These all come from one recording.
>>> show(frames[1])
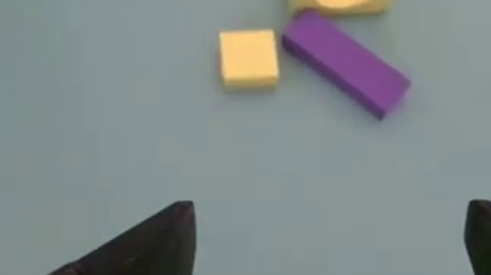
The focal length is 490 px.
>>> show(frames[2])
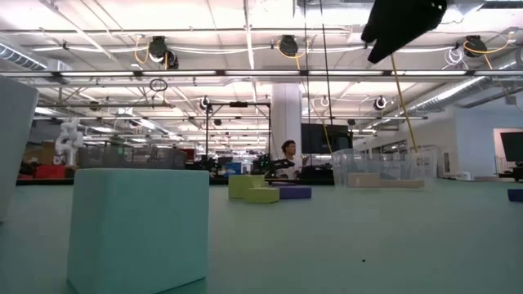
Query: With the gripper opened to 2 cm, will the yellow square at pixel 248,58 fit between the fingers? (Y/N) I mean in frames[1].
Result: N
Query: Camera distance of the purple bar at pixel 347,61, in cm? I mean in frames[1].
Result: 27.6 cm
